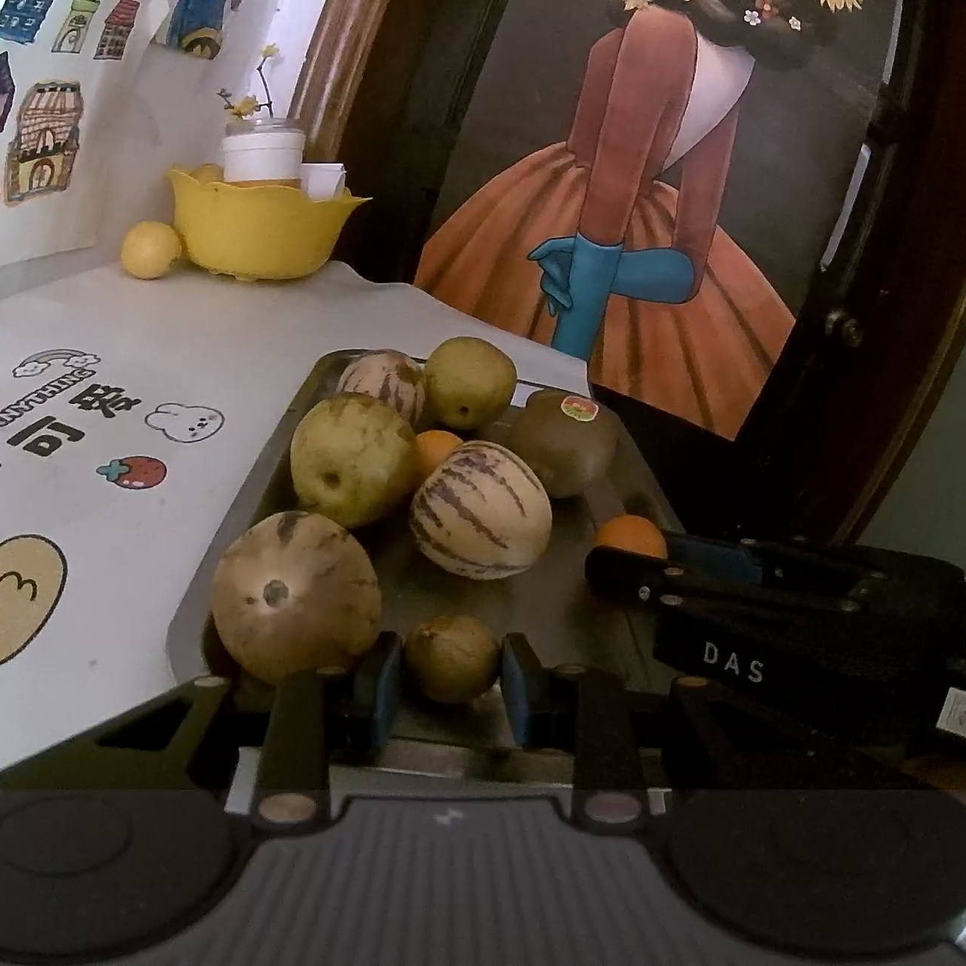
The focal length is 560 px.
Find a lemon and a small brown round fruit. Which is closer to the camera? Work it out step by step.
Lemon: pixel (149, 248), depth ~ 40.2 cm
Small brown round fruit: pixel (450, 658), depth ~ 15.0 cm
Comparison: 15.0 < 40.2
Answer: small brown round fruit
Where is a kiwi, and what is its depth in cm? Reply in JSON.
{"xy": [564, 450], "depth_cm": 26.3}
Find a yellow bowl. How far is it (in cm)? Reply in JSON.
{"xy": [254, 228], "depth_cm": 43.0}
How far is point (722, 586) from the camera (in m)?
0.156
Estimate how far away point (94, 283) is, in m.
0.382
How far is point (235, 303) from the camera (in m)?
0.423
